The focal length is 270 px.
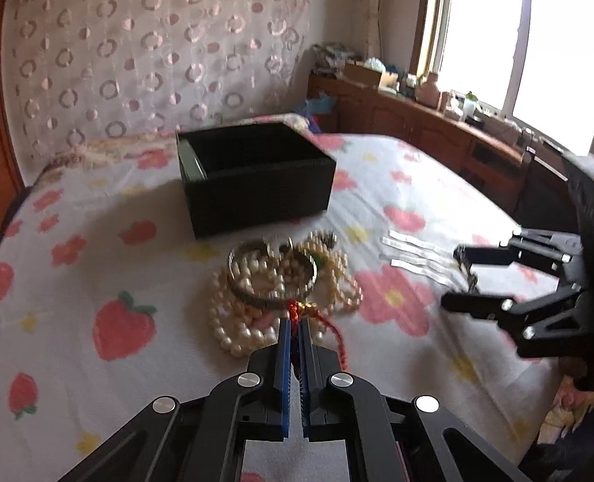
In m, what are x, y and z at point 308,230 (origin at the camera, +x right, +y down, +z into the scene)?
(0.010, -0.009, 0.242)

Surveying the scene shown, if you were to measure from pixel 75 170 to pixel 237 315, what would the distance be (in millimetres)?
1134

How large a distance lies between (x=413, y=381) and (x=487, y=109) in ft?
6.280

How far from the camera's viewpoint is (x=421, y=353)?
155 millimetres

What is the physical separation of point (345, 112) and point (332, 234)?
1.878 m

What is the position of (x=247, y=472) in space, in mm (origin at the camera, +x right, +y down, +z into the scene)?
(-24, 111, 94)

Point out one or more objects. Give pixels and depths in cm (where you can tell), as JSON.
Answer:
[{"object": "cream pearl necklace", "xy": [237, 325]}, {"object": "red braided cord bracelet", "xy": [294, 314]}, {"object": "bed", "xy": [73, 294], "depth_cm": 15.6}, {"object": "open black box", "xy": [257, 177], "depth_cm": 20.5}, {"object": "silver bangle", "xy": [273, 274]}]

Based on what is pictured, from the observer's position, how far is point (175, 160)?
0.335m

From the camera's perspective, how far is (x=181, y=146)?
0.209m

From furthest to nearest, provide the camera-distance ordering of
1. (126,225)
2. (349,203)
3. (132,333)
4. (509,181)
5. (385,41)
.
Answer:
(385,41)
(509,181)
(349,203)
(126,225)
(132,333)

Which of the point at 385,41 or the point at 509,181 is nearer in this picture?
the point at 509,181

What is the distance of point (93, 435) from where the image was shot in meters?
0.087

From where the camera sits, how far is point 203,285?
182 millimetres

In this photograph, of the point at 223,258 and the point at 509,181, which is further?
the point at 509,181

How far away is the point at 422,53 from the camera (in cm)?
150.8

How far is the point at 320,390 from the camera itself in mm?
71

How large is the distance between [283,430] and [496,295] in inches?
6.12

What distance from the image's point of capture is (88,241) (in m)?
0.201
